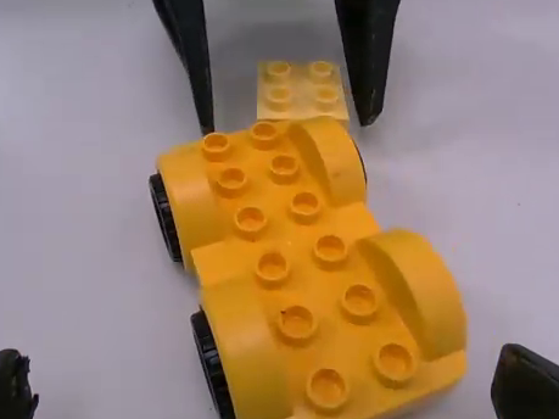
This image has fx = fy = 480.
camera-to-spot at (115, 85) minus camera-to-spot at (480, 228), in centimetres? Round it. 5
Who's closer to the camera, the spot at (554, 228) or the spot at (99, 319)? spot at (99, 319)
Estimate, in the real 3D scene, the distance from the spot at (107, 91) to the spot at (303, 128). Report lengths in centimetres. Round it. 11
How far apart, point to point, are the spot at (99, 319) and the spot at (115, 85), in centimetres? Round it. 12
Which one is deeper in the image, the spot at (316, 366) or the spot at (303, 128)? spot at (303, 128)
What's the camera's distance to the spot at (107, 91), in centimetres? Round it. 21
